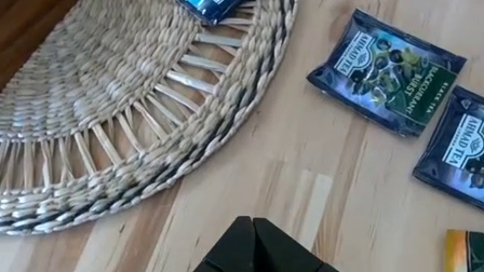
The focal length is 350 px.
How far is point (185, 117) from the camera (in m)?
0.230
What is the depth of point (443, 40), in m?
0.219
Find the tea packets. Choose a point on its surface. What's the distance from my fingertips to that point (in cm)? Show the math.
Where the fingertips would meet: at (257, 236), depth ≈ 11.0 cm
Tea packets: at (387, 56), depth ≈ 21.8 cm
Ahead = object depth - fingertip depth = 21.8 - 11.0 = 10.8 cm
Right of the fingertips ≈ 9.2 cm
Down from the fingertips ≈ -9.3 cm
Straight-line distance = sqrt(ahead^2 + right^2 + down^2) = sqrt(10.8^2 + 9.2^2 + (-9.3)^2) = 17.0 cm
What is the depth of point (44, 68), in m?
0.257
